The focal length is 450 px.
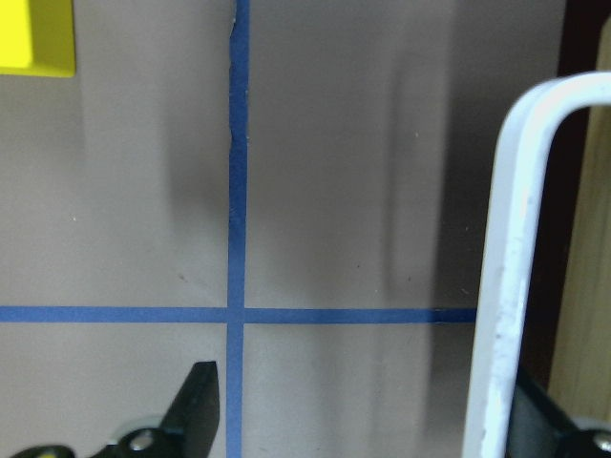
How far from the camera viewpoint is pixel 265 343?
28.2cm

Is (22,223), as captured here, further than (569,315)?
Yes

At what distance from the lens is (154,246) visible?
256 millimetres

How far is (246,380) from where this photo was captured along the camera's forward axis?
28.7 centimetres

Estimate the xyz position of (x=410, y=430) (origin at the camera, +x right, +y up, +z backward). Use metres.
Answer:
(0.068, -0.144, -0.315)

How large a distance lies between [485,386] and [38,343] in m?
0.250

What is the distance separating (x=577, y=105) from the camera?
0.424 ft

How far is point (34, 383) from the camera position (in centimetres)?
26.8

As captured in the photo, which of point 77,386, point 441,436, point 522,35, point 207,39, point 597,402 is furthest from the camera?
point 441,436

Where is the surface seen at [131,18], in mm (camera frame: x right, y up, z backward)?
(-91, 105, -223)

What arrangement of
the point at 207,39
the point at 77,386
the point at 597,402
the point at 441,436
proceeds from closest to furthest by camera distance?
the point at 597,402 < the point at 207,39 < the point at 77,386 < the point at 441,436

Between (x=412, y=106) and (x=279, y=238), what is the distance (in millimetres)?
108

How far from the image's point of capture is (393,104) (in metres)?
0.253

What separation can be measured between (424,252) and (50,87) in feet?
0.748

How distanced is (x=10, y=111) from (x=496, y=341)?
0.248 m

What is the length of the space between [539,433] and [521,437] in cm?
1.1

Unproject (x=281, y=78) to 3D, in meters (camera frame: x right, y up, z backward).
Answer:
(-0.017, 0.081, -0.241)

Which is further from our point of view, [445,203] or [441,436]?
[441,436]

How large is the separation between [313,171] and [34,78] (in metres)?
0.151

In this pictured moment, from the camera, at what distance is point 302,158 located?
25.4 centimetres

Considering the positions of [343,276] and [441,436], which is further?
[441,436]

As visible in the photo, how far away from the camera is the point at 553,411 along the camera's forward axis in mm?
109

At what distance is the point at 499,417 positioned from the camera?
128mm
